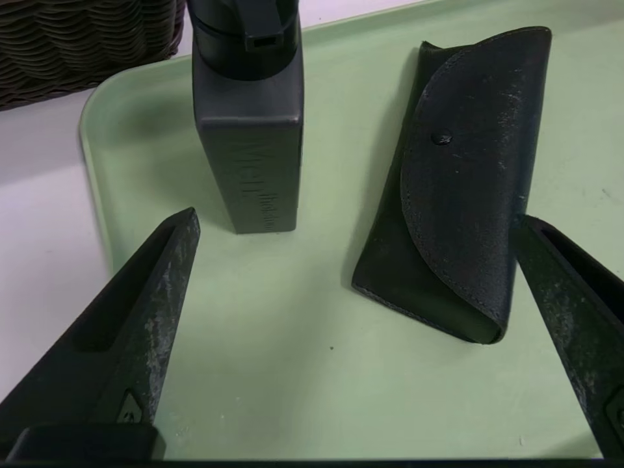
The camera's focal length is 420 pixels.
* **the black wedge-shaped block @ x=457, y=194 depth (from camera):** 19.3 cm
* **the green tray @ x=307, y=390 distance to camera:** 19.6 cm
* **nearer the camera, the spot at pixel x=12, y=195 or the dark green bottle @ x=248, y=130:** the dark green bottle @ x=248, y=130
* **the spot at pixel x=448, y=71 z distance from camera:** 22.1 cm
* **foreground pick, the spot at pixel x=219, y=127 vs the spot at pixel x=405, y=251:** the spot at pixel x=219, y=127
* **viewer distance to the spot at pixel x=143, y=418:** 8.2 cm
